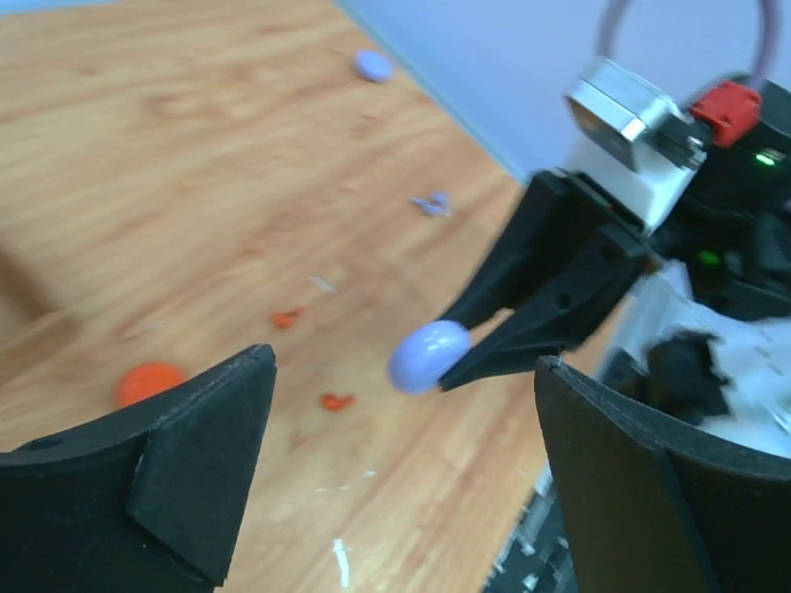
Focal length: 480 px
[INFO] lateral move to align with the lilac disc at column 427, row 355: Right: 1.2 centimeters
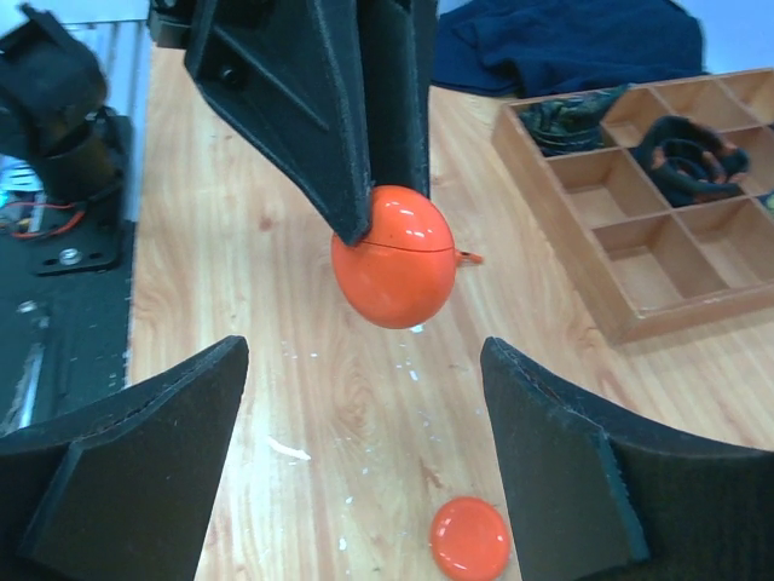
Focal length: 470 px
[INFO] lateral move to align with the glossy orange round charging case at column 393, row 277: Right: 1.0 centimeters
